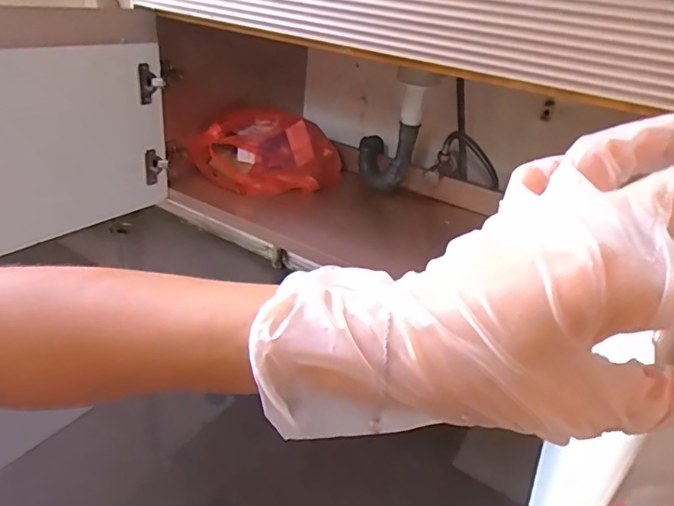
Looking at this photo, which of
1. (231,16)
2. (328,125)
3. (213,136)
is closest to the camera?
(231,16)

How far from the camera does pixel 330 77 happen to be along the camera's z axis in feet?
3.42

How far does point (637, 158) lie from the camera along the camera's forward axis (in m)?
0.16

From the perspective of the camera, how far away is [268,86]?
112.6cm

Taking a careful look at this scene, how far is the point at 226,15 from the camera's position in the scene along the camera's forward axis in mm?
629

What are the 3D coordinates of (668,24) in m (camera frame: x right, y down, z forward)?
(0.279, -0.192, 0.406)

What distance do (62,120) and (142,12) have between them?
189 millimetres

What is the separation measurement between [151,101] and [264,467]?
769 mm

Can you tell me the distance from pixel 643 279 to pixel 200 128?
83.1 cm

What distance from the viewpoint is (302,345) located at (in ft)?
0.53

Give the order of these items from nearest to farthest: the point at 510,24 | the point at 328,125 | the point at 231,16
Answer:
the point at 510,24, the point at 231,16, the point at 328,125

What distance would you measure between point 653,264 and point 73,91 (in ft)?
2.35

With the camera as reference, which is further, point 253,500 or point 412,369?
point 253,500

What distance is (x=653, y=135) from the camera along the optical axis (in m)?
0.16

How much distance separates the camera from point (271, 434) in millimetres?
1035

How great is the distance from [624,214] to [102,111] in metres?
0.73

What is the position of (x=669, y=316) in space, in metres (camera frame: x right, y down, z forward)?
(0.090, 0.017, 0.131)

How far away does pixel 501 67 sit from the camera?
501 mm

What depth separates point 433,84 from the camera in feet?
2.55

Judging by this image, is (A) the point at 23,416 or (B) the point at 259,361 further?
(A) the point at 23,416

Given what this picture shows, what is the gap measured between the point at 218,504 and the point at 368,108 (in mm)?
908

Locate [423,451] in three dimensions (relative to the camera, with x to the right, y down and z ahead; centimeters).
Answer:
(17.3, 39.5, 97.1)

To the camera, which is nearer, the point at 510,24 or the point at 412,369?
the point at 412,369
